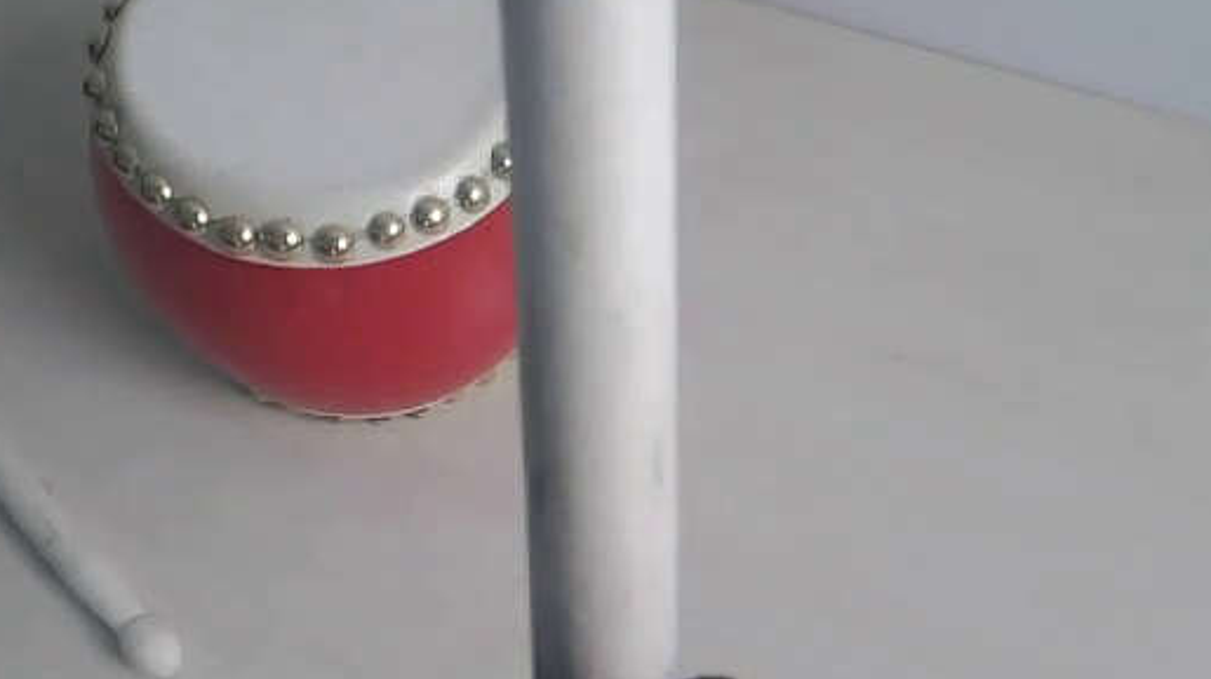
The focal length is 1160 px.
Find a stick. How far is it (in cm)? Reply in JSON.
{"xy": [591, 1], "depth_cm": 8.7}
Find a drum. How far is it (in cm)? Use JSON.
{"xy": [302, 160], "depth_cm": 28.2}
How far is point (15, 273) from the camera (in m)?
0.386
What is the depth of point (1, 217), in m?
0.396
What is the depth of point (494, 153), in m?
0.290
